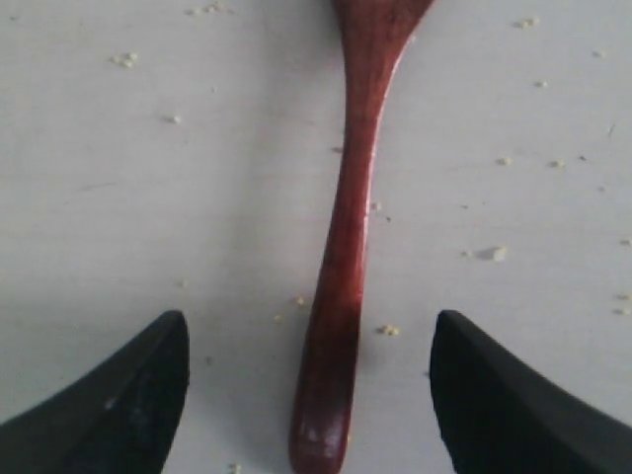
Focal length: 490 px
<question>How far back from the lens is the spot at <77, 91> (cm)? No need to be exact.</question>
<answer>13</answer>
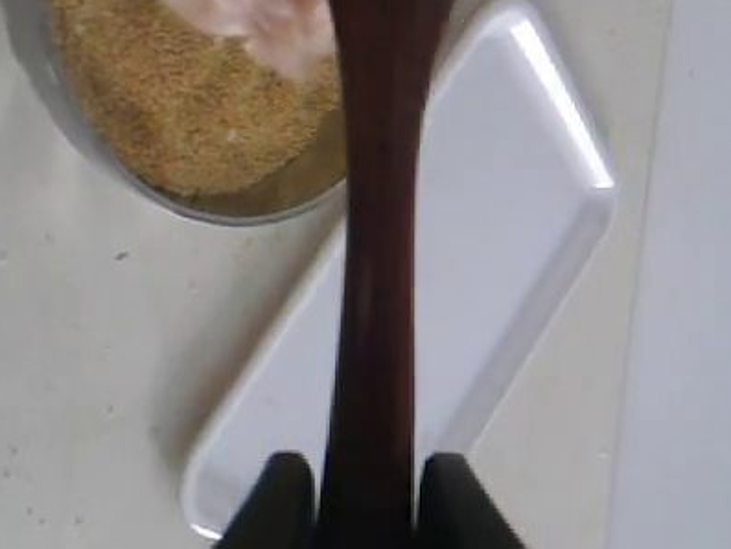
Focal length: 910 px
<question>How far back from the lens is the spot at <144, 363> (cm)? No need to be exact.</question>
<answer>33</answer>
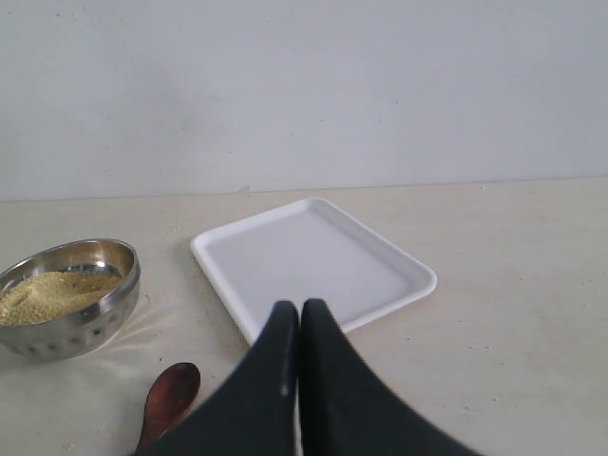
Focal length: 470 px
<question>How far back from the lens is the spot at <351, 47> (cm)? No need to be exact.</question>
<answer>60</answer>
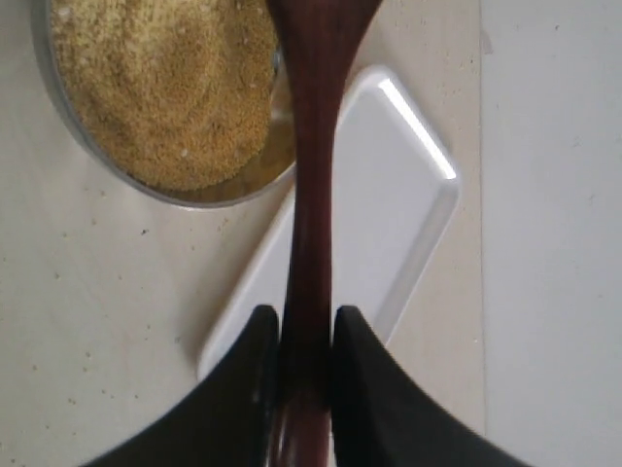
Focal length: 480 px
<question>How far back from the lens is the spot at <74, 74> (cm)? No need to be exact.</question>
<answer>18</answer>
